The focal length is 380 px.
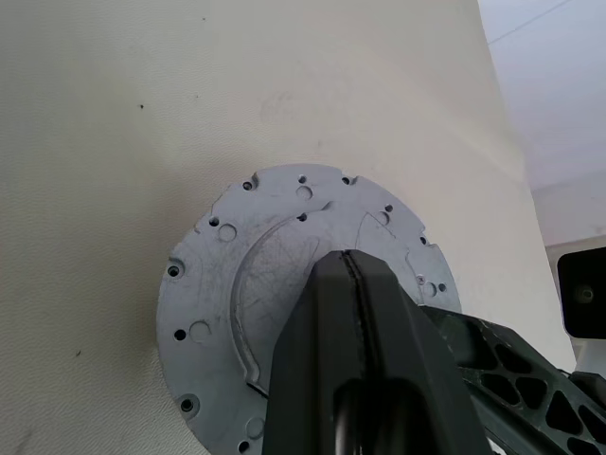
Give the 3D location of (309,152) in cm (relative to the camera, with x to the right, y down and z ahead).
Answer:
(0.3, -3.8, 19.1)

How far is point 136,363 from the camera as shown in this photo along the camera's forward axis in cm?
10.7

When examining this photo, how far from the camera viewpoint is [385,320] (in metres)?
0.064

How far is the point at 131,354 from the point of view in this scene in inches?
4.20

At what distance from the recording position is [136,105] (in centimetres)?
12.7

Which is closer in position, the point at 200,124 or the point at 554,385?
the point at 554,385

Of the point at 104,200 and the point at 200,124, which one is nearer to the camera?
the point at 104,200

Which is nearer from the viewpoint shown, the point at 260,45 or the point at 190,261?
the point at 190,261

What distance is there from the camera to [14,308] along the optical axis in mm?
90

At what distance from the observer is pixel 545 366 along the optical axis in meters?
0.093

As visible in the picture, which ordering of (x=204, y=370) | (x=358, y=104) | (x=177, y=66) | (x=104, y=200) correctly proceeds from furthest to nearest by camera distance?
(x=358, y=104) → (x=177, y=66) → (x=104, y=200) → (x=204, y=370)

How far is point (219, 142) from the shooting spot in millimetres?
150

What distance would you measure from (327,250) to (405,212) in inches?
1.37

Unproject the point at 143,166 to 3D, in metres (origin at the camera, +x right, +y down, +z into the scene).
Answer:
(-0.053, -0.020, 0.124)

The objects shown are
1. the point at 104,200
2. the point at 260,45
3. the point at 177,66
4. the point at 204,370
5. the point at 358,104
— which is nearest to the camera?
the point at 204,370

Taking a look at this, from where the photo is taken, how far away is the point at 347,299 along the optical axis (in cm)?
7.2

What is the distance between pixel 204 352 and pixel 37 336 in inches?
1.75

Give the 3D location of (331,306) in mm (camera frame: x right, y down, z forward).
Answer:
(5, 15, 69)

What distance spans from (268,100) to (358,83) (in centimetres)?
9.0

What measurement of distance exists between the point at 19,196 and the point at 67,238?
16mm

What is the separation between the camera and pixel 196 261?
0.093 metres

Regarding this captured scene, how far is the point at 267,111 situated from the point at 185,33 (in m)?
0.047

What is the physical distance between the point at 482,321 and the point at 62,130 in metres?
0.131
